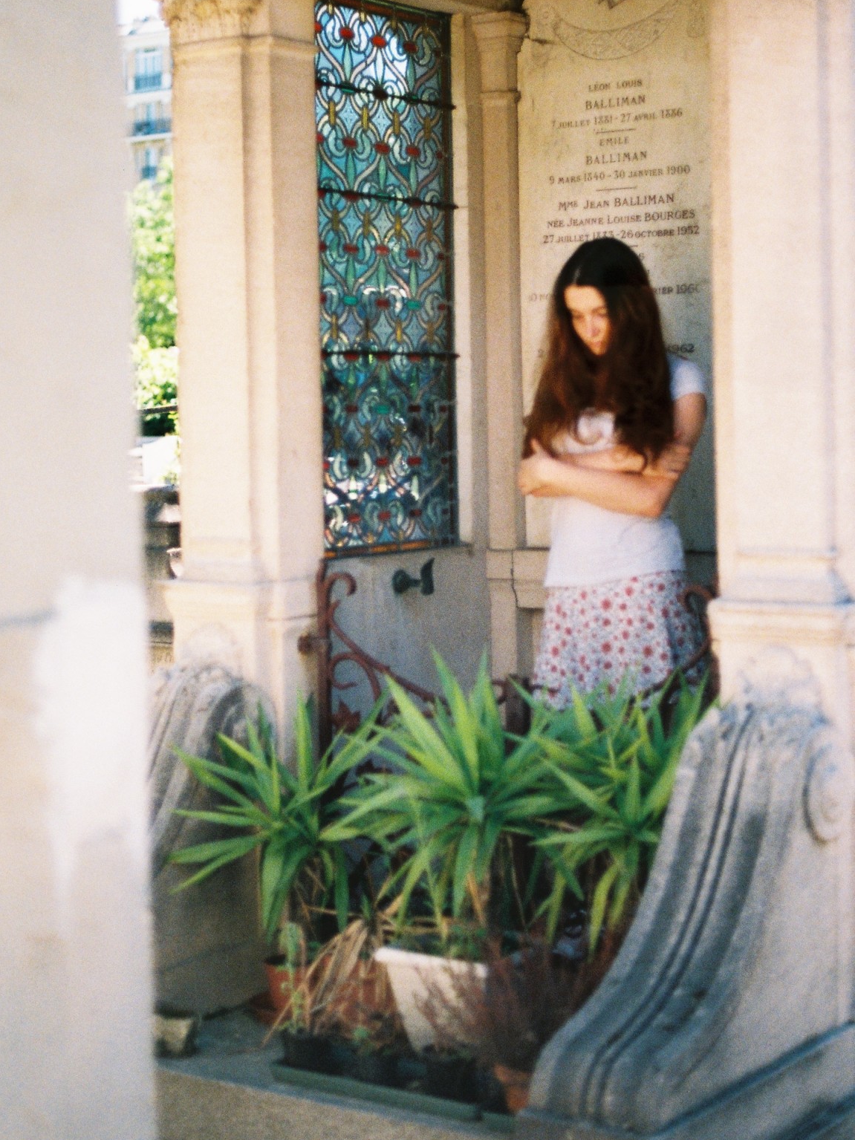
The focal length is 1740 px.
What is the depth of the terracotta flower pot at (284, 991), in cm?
499.6
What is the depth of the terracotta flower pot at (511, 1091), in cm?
409.8
